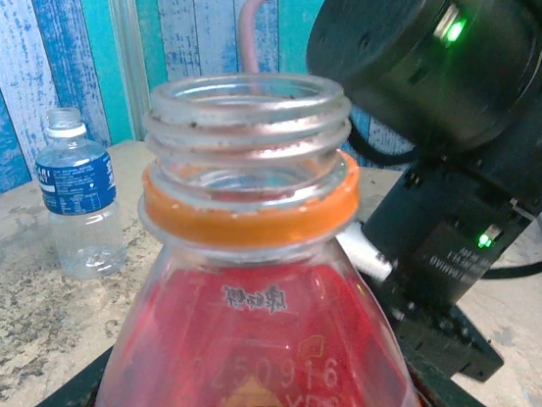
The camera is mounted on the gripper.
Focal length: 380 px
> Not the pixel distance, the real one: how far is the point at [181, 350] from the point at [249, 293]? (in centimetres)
1.4
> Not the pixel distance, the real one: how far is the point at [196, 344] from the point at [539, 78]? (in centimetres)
13.7
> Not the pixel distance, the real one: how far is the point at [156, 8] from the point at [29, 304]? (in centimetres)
60.2
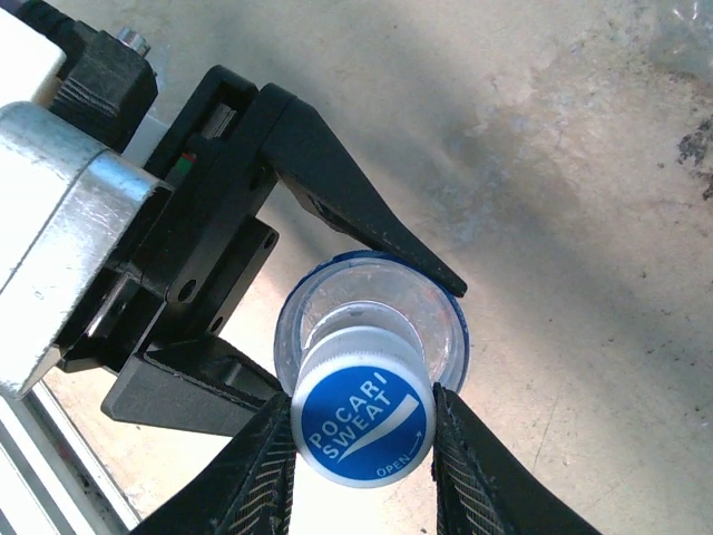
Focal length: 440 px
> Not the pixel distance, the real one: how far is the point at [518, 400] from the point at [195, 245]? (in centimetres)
19.6
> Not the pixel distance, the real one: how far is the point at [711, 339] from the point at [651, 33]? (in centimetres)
18.2
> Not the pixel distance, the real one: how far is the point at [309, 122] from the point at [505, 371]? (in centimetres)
18.1
